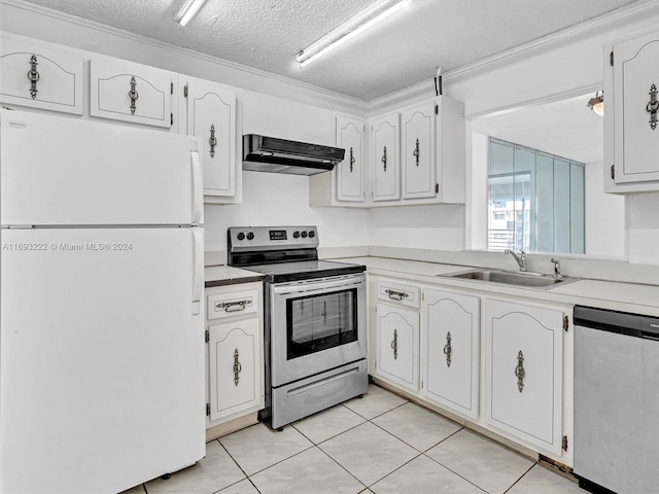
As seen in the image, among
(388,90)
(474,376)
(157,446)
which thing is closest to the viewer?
(157,446)

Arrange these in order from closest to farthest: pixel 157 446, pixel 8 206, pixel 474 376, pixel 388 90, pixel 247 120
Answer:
pixel 8 206 < pixel 157 446 < pixel 474 376 < pixel 247 120 < pixel 388 90

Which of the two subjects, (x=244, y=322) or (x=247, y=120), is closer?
(x=244, y=322)

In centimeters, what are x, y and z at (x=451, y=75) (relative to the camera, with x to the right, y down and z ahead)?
(95, -133, 300)

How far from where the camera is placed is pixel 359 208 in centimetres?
365

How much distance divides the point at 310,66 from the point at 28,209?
2154 millimetres

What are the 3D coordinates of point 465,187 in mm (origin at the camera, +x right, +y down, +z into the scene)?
(1046, -454, 2967)

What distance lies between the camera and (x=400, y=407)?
2623 millimetres

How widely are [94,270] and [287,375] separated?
4.12 feet

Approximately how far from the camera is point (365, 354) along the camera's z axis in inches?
110

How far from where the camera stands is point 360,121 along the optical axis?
131 inches

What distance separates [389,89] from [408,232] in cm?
127

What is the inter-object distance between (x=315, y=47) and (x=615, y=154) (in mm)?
1753

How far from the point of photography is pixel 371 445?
2.17m

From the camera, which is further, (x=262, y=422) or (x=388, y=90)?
(x=388, y=90)

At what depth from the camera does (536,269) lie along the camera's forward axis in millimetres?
2547

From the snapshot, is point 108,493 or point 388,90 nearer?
point 108,493

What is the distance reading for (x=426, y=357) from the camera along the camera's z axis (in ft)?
8.14

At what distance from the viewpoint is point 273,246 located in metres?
3.04

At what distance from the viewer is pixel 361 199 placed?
3.36 m

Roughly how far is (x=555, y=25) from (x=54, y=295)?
9.75ft

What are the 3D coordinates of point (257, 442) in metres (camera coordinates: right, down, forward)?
(-0.41, 1.11, 2.21)

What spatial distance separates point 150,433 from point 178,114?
173cm
